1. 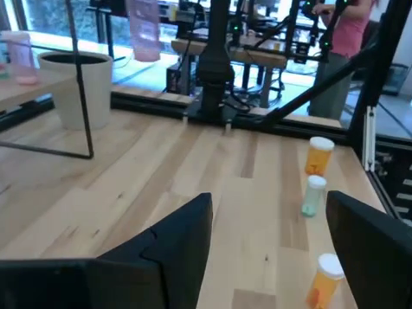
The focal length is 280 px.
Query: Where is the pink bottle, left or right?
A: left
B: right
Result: A
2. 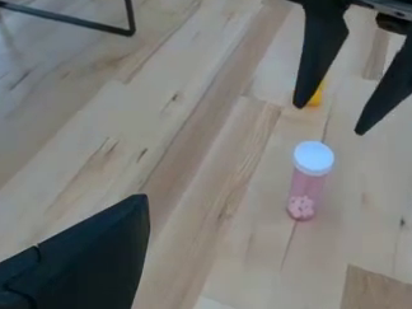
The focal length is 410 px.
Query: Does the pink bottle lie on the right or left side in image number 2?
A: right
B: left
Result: A
